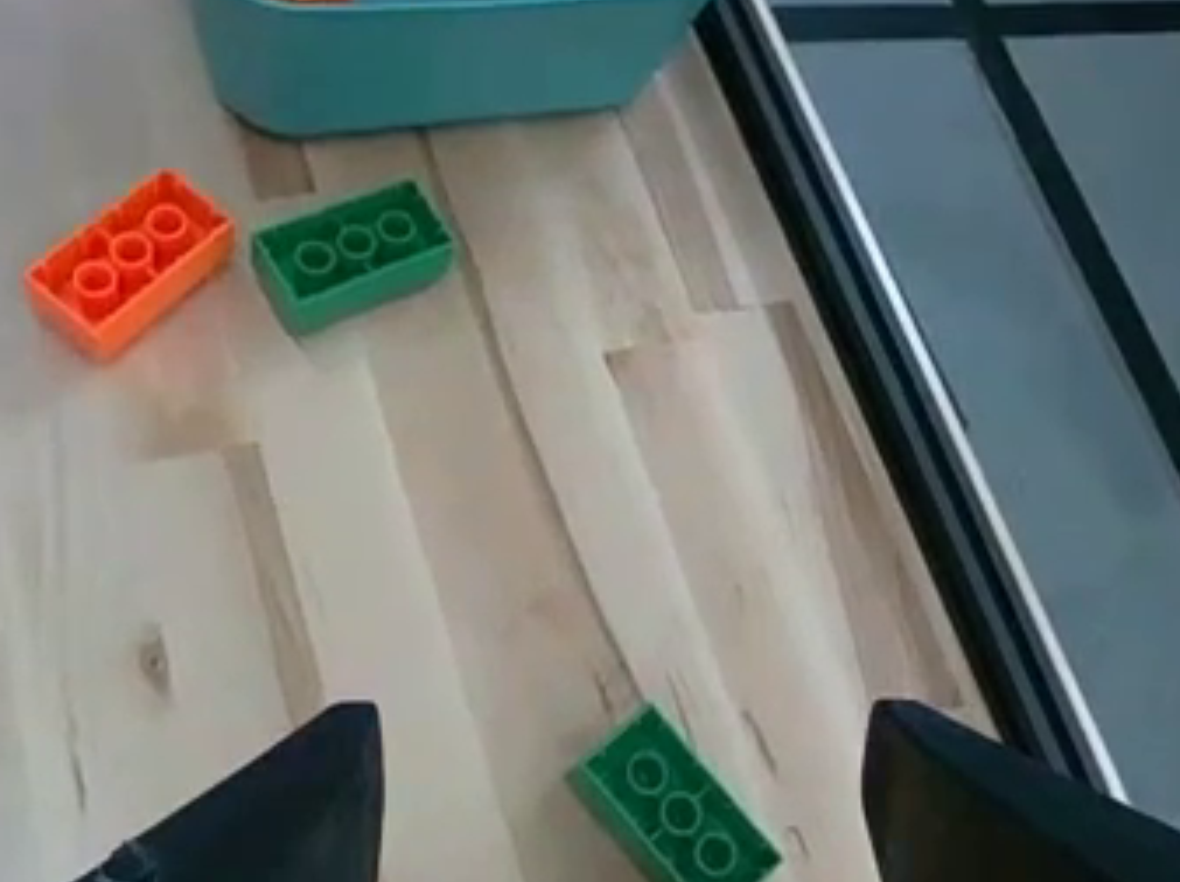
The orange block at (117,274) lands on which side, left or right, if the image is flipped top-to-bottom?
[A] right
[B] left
[B] left
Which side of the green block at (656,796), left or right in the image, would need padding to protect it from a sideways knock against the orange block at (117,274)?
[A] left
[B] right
[A] left
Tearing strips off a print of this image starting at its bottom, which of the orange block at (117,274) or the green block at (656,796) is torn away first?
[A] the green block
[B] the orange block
[A] the green block
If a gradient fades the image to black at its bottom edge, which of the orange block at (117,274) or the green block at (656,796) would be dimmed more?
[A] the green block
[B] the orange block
[A] the green block
